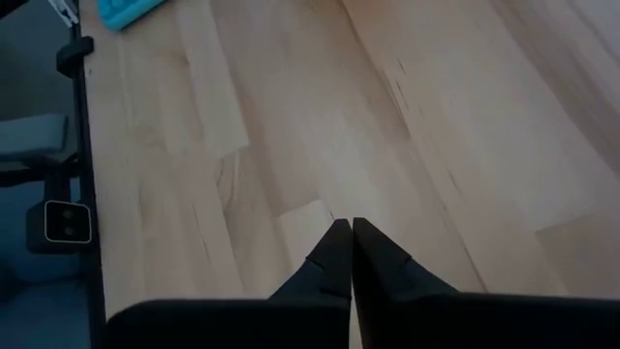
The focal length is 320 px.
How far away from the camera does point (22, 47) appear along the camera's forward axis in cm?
47.1

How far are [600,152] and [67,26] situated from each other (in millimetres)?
637

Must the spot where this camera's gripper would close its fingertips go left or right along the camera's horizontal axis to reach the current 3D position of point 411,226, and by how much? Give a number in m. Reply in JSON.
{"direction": "right", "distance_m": 0.067}

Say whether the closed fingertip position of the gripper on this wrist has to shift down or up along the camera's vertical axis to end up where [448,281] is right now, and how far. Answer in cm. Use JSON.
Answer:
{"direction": "down", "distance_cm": 5.8}

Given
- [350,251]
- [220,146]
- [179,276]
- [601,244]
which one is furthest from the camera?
[220,146]

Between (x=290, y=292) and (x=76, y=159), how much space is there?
1.369 ft

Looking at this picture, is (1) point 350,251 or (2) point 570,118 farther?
(2) point 570,118

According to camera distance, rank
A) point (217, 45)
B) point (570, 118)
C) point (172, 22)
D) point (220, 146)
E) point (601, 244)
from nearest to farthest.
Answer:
point (601, 244) < point (570, 118) < point (220, 146) < point (217, 45) < point (172, 22)

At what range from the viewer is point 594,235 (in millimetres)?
213

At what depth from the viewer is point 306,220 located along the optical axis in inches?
10.81

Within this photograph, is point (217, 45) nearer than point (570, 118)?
No

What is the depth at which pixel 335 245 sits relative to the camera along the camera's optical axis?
8.1cm

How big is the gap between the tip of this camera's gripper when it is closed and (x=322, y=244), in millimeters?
28

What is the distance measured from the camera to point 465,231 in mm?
236

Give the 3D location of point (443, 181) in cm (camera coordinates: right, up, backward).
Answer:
(10.4, -0.4, -25.0)

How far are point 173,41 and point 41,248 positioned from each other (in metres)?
0.262

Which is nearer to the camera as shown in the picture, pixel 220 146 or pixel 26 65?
pixel 220 146

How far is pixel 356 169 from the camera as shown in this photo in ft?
0.897

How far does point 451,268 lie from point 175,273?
0.797ft

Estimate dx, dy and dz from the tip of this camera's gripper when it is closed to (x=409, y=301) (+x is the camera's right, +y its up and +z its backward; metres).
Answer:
(0.006, -0.003, 0.054)

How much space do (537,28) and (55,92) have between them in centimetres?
55.7

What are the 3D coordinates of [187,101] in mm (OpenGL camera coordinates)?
(-139, 84, -349)

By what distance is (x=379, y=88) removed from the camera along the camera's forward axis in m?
0.287

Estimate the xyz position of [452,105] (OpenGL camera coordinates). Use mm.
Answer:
(118, 60, -264)

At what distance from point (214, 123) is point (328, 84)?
126 millimetres

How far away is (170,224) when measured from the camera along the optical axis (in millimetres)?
314

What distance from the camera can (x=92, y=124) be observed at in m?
0.384
